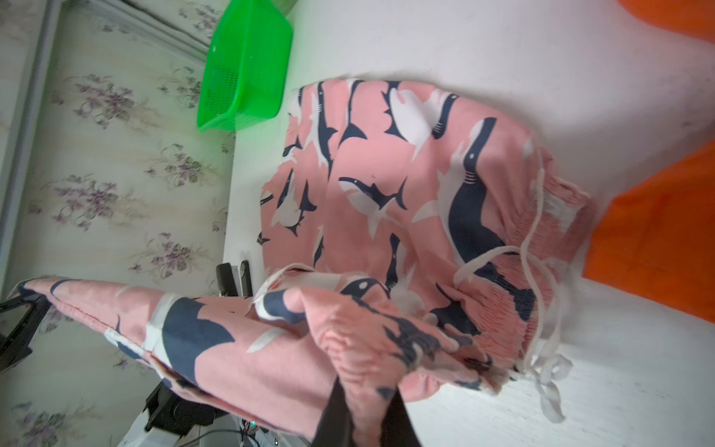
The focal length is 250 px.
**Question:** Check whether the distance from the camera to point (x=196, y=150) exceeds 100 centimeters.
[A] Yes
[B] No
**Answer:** B

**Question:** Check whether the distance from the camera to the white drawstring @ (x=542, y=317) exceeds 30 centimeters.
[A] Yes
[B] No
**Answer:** B

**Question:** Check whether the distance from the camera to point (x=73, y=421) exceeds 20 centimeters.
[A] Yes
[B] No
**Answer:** A

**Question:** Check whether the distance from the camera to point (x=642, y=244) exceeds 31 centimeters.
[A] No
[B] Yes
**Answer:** A

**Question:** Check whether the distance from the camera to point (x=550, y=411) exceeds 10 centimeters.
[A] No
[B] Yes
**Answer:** B

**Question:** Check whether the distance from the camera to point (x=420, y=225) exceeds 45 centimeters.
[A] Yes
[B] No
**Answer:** B

